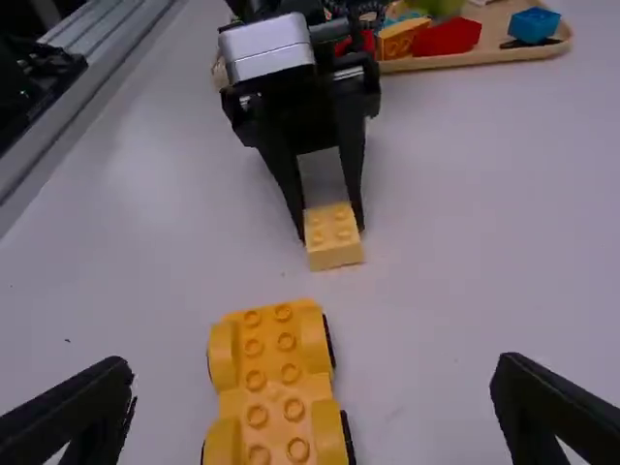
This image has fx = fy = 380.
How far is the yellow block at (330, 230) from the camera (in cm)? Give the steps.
Actual size ~ 3.8 cm
Opposite edges: (326, 207), (337, 266)
Size in pixels = sqrt((337 - 326)**2 + (266 - 207)**2) = 60 px
Depth = focal length * actual size / size in pixels = 380 * 3.8 / 60 = 24.1 cm
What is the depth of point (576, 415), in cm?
6.5
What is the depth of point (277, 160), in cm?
22.8
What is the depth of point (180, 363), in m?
0.206
